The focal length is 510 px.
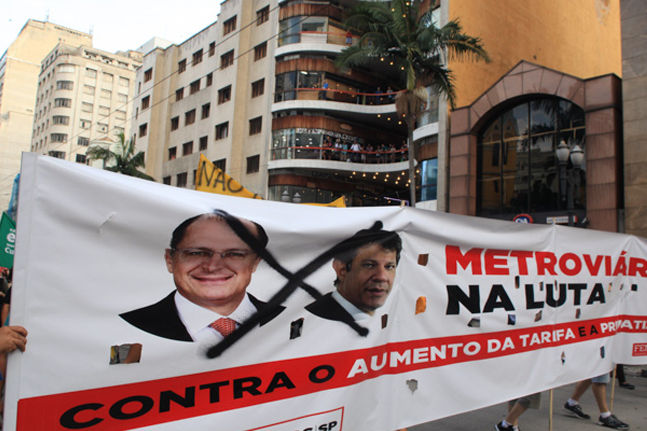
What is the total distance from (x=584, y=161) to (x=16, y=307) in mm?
22021

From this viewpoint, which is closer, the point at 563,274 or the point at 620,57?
the point at 563,274

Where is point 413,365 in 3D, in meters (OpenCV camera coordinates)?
(0.67, 1.11, 3.74)

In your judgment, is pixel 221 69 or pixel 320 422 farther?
pixel 221 69

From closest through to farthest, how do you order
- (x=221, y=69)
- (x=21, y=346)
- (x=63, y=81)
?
(x=21, y=346)
(x=221, y=69)
(x=63, y=81)

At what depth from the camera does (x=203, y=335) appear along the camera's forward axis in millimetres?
2729

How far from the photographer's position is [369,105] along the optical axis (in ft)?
115

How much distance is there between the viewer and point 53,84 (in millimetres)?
79181

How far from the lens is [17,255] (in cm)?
224

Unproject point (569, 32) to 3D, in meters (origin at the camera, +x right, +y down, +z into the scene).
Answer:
(16.68, -12.46, 34.47)

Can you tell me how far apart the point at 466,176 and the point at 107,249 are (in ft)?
75.2

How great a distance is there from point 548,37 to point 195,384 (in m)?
36.1

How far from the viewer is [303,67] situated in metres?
34.0

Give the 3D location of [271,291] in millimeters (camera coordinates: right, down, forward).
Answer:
(-313, 460, 3051)

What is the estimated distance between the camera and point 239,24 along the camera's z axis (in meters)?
38.9

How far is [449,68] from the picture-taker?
85.6 feet

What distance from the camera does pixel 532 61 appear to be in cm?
3153

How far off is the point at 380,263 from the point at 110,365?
1.90 metres

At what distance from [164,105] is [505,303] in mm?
46463

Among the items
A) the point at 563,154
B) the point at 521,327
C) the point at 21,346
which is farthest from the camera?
the point at 563,154

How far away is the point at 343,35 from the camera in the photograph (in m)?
34.5

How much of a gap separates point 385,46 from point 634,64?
931 cm

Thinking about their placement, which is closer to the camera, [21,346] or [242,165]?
[21,346]
